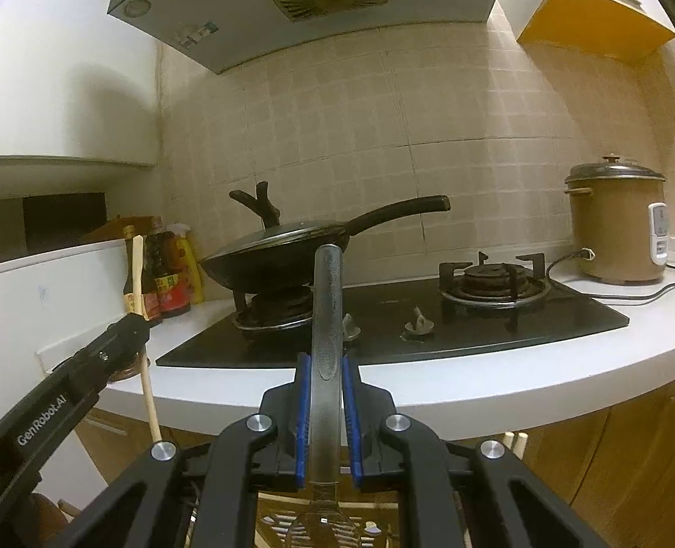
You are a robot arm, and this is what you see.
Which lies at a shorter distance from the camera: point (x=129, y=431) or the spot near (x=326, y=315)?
the spot near (x=326, y=315)

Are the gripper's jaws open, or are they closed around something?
Closed around a utensil's handle.

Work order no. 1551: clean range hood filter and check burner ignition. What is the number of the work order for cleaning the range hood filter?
1551

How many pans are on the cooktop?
There is one pan on the cooktop.

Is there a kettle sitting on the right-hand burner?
No, that burner is empty.

